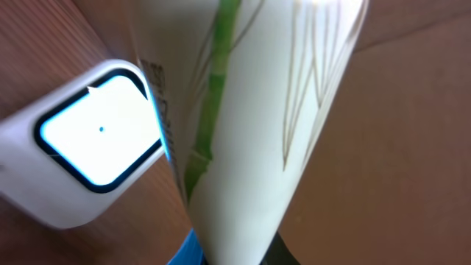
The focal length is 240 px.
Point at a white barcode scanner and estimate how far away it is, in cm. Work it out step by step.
Pixel: (81, 143)
Endpoints: (49, 94), (112, 202)
Span in the image = sqrt((112 - 49)^2 + (202 - 94)^2) = 125 px
True span ≈ 9.1 cm
Distance = focal length * true span / span in the image = 240 * 9.1 / 125 = 17.5 cm
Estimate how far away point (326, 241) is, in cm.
33.8
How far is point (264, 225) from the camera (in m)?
0.067
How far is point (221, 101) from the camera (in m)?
0.056
